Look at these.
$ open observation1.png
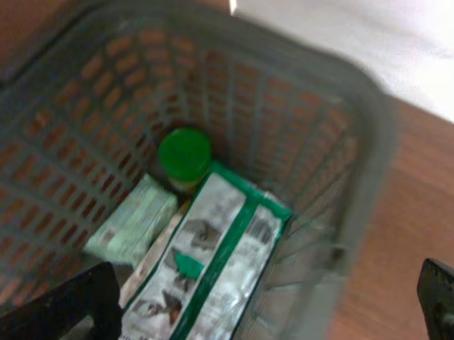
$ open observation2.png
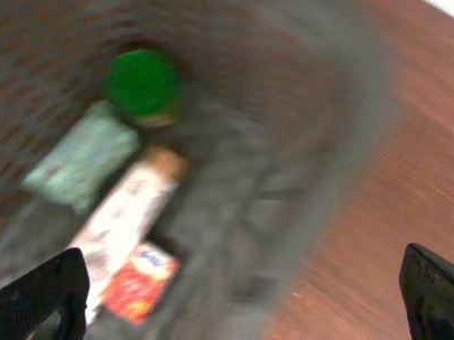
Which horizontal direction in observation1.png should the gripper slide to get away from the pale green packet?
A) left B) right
B
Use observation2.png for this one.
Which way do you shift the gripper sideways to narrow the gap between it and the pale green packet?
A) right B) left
B
